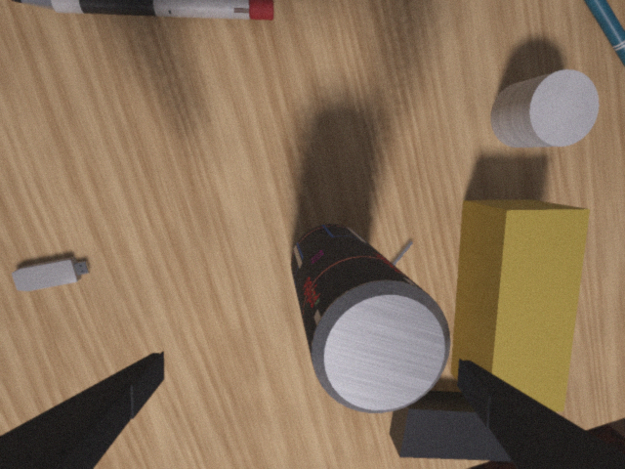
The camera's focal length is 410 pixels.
Now find how far the pen at (164,8) is from the cylinder at (546,110).

The Euclidean distance from the cylinder at (546,110) to the pen at (164,8) measures 22.3 cm.

Say the depth of the cylinder at (546,110).

The range from the camera to the cylinder at (546,110) is 23.5 cm.

Checking: how far is pixel (379,246) from the plug at (49,274)?

The Euclidean distance from pixel (379,246) to the plug at (49,274) measures 21.0 cm.

What depth would a depth sensor at the camera report for the plug at (49,274)?

The plug at (49,274) appears at a camera distance of 25.4 cm.

